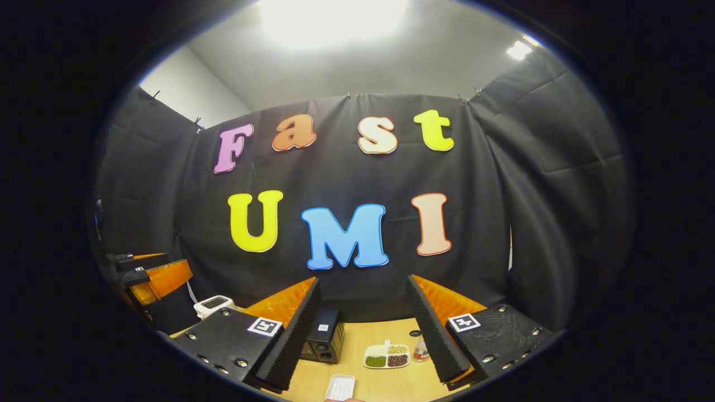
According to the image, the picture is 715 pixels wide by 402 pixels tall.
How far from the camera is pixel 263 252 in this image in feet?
2.204

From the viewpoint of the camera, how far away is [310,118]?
2.498 feet

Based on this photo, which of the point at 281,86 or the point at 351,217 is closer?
the point at 351,217

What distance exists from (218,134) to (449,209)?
1324mm

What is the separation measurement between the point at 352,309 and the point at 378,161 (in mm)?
729

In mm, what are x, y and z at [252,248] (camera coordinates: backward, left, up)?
(-669, 471, -218)

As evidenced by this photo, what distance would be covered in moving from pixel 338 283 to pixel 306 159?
606 millimetres

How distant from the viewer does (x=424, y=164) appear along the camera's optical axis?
2.399 ft

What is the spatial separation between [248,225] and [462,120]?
4.055ft

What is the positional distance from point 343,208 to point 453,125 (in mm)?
750

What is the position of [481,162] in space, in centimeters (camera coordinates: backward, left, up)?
(-68.3, -58.5, 23.0)

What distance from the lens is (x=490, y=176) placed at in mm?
661

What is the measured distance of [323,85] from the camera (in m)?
1.572

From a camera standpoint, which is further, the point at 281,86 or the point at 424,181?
the point at 281,86

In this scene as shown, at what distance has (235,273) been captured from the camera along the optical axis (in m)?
0.649

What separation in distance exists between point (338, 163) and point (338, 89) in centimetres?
163.8

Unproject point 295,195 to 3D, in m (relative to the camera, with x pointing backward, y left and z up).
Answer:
(-0.710, 0.261, 0.046)

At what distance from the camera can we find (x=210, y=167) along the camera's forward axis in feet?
2.294

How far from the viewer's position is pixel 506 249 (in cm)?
59.6

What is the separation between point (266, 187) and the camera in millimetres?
710

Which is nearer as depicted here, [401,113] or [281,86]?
[401,113]
